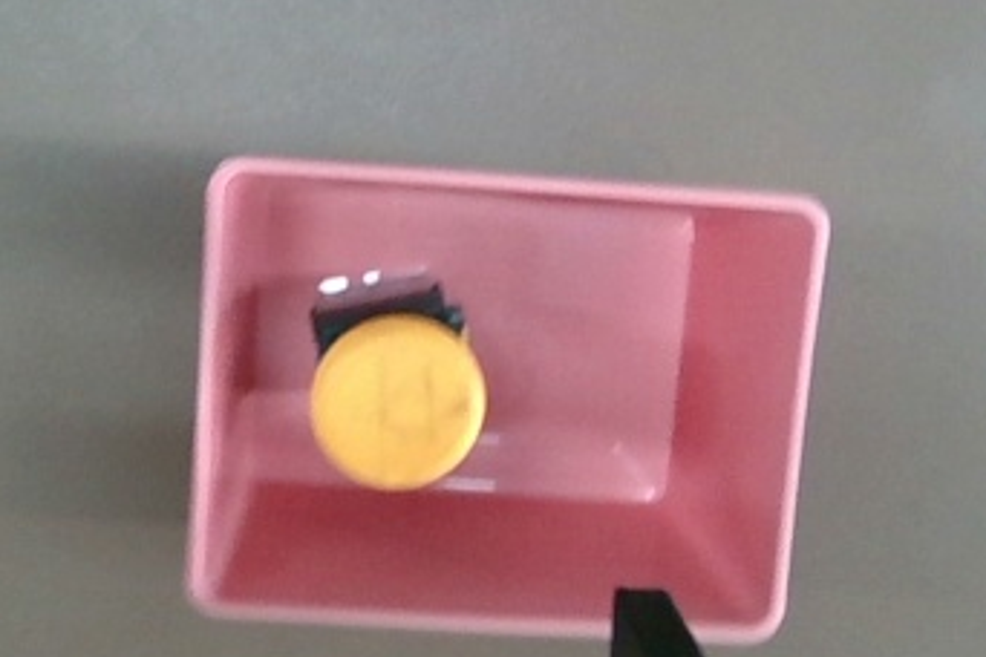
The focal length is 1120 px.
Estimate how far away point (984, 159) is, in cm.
33.0
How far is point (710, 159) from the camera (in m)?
0.326
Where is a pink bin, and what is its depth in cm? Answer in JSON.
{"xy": [742, 381], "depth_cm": 29.0}
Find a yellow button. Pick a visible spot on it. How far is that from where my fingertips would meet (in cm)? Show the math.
Where the fingertips would meet: at (294, 615), depth ≈ 16.4 cm
Yellow button: at (396, 410), depth ≈ 24.6 cm
Ahead = object depth - fingertip depth = 24.6 - 16.4 = 8.2 cm
Right of the fingertips ≈ 1.7 cm
Down from the fingertips ≈ -1.5 cm
Straight-line distance = √(ahead² + right² + down²) = √(8.2² + 1.7² + (-1.5)²) = 8.5 cm
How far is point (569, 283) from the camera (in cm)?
32.7
